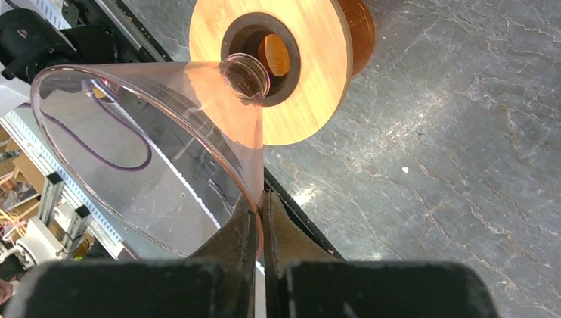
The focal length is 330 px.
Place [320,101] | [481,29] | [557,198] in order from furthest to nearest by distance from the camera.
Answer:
[557,198]
[481,29]
[320,101]

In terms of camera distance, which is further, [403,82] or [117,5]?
[117,5]

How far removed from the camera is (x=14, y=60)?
35.4 centimetres

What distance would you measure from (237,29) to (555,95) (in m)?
0.253

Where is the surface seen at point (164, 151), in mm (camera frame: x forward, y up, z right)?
(173, 4, -63)

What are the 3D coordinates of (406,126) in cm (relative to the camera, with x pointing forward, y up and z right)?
(33.1, 3.2, 12.5)

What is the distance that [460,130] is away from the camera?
0.309m

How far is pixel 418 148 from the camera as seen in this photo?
33.5cm

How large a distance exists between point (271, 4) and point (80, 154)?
13.5cm

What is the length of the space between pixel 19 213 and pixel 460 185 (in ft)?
10.652

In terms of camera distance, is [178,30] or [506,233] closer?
[506,233]

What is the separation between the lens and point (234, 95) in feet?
0.512

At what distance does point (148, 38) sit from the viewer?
446mm

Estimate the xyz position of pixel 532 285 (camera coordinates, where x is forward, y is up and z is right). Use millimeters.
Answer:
(341, -128, 256)

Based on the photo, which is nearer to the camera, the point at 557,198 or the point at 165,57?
the point at 557,198

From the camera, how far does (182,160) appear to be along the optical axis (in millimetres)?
174

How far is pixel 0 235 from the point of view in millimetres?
2732

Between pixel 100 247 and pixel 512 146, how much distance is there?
3.074 ft

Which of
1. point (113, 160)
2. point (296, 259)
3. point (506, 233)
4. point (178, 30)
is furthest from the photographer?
point (178, 30)

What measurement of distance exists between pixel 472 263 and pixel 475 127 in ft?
0.518

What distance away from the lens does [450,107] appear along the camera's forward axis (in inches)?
11.98

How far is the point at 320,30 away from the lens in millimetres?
188

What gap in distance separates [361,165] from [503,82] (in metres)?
0.151
